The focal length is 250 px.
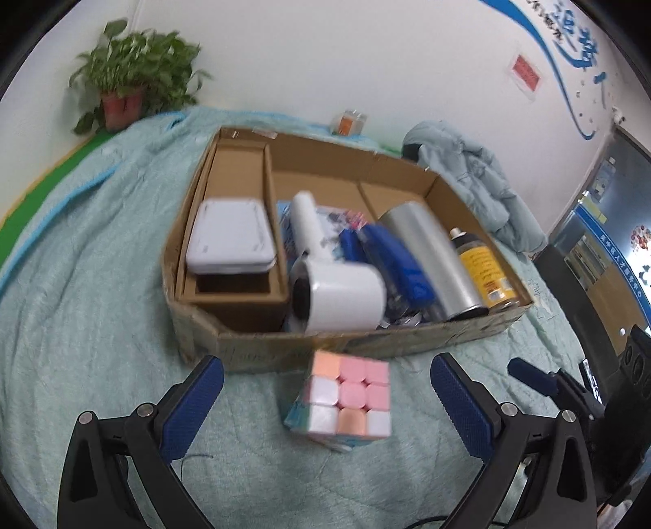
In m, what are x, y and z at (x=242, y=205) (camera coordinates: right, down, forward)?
(-0.078, -0.072, 0.219)

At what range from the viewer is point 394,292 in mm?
199

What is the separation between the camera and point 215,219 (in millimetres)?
193

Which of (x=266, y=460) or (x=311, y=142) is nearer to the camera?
(x=266, y=460)

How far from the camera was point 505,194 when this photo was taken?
50.8cm

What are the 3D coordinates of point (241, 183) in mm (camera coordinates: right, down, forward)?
(-97, -114, 262)

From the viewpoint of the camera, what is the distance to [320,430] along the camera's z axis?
0.417ft

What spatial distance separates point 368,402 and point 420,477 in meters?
0.11

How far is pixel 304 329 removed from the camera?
0.15m

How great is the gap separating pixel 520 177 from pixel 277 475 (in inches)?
68.07

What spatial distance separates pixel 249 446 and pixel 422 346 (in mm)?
179

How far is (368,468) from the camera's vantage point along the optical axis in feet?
0.52

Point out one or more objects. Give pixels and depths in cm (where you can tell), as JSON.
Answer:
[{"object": "silver cylinder", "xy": [435, 260], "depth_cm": 23.5}, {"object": "puzzle cube", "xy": [346, 400], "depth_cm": 14.3}, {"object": "cardboard box", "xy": [366, 342], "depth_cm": 17.6}, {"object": "potted plant", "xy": [125, 94]}, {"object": "crumpled jacket", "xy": [476, 183], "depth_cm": 51.2}, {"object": "light teal blanket", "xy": [81, 325]}]

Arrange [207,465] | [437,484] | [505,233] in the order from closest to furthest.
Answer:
1. [207,465]
2. [437,484]
3. [505,233]

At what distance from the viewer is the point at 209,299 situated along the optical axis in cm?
14.7

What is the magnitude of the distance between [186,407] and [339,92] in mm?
920

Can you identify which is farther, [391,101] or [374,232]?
[391,101]

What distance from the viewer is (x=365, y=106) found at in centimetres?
72.7
